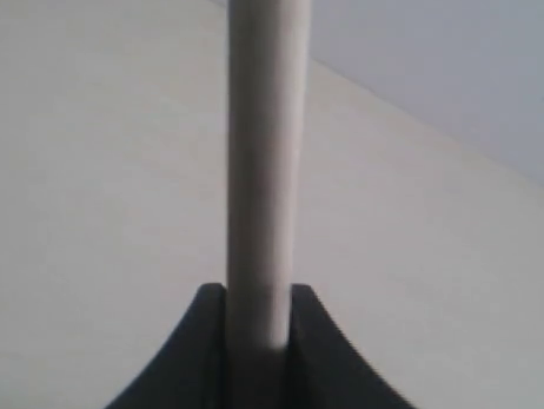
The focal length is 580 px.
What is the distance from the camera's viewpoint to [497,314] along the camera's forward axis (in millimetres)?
425

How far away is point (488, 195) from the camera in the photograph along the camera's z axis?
1.810ft

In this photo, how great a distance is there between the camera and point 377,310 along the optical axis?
357mm

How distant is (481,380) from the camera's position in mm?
367

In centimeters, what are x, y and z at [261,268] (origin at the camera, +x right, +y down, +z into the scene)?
(-0.1, 0.9, 8.5)

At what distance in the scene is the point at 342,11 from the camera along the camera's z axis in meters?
0.503

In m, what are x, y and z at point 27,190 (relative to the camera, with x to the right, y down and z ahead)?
(-0.116, -0.007, 0.274)

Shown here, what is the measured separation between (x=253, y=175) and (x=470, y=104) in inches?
21.03

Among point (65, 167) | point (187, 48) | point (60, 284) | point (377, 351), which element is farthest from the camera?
point (187, 48)

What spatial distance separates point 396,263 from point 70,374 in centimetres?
23.6

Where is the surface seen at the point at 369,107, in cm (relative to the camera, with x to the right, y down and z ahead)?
(9.1, -9.0, 54.1)

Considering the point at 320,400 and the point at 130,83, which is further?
the point at 130,83

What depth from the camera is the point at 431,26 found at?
0.509 metres

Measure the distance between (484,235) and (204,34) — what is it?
285 mm

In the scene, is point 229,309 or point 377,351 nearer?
point 229,309

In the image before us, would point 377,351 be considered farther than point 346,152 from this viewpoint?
No

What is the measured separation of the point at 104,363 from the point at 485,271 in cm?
31.6

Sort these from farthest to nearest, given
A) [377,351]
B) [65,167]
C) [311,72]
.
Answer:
[311,72], [377,351], [65,167]

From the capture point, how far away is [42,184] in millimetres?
281

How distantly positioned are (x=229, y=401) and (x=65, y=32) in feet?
1.091

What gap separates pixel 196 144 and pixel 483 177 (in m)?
0.326

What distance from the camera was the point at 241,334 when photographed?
91mm

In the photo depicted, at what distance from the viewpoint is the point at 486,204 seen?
1.759ft
